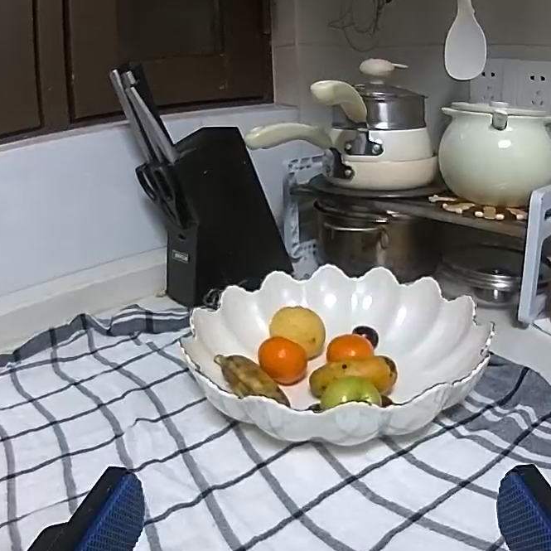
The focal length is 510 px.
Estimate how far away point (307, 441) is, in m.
0.426
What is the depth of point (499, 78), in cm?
67.8
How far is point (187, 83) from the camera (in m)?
0.736
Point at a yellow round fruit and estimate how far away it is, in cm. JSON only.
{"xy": [296, 322], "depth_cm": 50.7}
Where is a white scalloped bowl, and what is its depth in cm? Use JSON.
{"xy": [434, 337], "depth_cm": 53.2}
